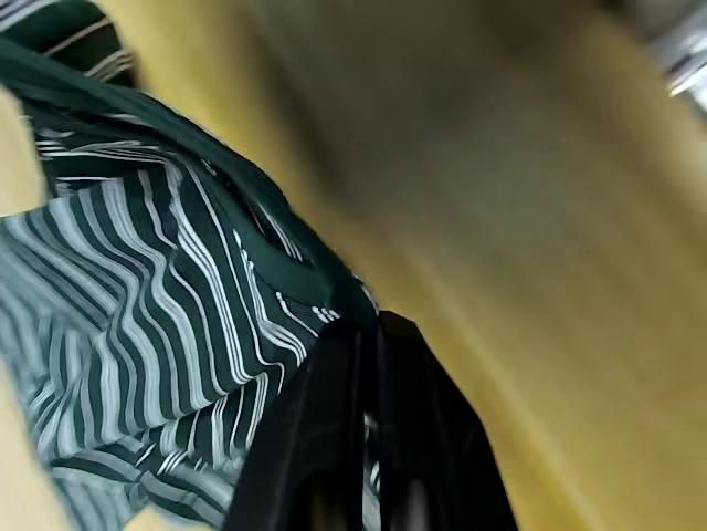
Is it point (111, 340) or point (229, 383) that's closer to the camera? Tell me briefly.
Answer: Of point (229, 383) and point (111, 340), the one nearer the lens is point (229, 383).
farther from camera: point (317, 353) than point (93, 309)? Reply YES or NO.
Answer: NO
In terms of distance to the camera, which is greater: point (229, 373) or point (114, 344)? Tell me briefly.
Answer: Between point (229, 373) and point (114, 344), the one lying at greater depth is point (114, 344).
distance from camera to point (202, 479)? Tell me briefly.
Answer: From where the picture was taken, point (202, 479) is about 19.1 cm away.
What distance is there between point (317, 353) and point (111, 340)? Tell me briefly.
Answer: The distance of point (317, 353) from point (111, 340) is about 20.0 cm.
